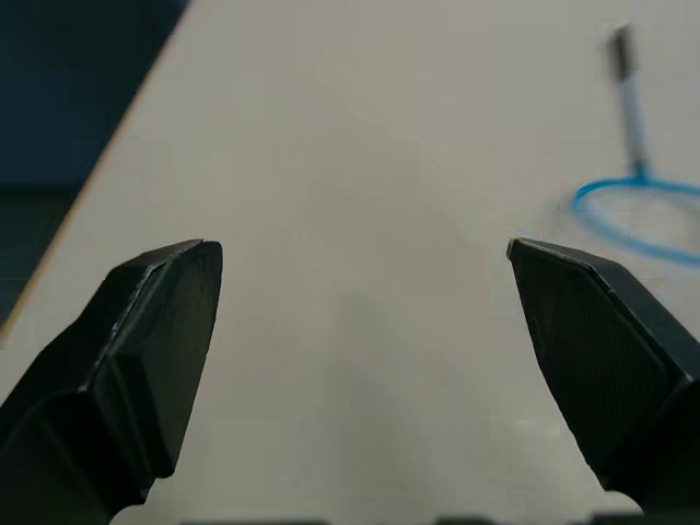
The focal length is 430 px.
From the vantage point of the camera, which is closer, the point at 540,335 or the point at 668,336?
the point at 668,336

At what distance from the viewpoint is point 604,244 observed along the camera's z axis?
6.33 inches

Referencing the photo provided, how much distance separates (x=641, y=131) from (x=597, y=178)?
38mm

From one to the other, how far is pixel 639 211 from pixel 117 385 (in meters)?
0.189

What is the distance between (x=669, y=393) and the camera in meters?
0.056

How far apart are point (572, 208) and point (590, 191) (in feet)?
0.043

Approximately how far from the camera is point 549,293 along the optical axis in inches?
3.27

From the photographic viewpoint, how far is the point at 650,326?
61mm

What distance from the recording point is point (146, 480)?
6.5cm

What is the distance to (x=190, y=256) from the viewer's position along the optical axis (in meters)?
0.080

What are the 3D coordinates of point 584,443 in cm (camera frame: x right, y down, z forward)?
(4.0, 3.1, 7.2)

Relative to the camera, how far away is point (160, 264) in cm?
7.3

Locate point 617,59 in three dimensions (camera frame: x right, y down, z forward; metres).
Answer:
(0.143, -0.108, 0.224)

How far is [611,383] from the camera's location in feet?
0.214

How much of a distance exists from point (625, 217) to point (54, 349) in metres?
0.189

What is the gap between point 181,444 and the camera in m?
0.072

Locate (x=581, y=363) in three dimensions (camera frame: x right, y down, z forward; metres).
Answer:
(0.040, 0.017, 0.073)

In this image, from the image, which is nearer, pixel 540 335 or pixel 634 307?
pixel 634 307
